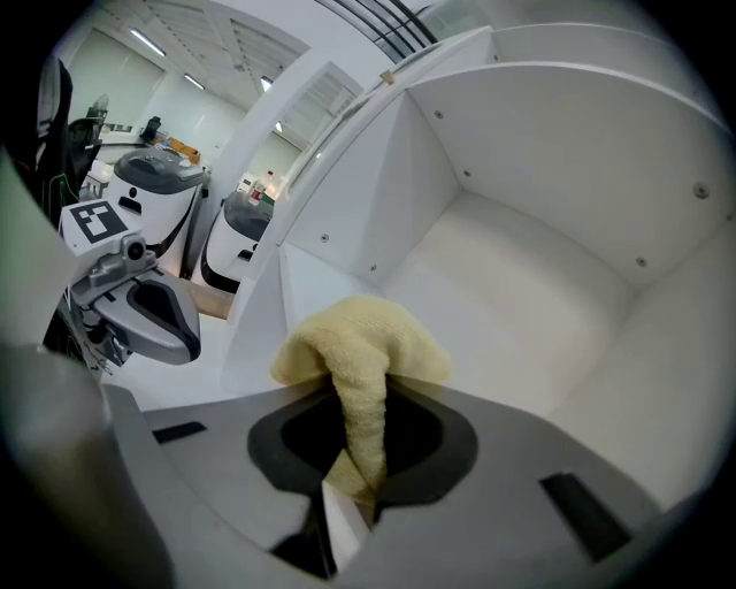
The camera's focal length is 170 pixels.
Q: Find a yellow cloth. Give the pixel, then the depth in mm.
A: column 361, row 339, 81 mm
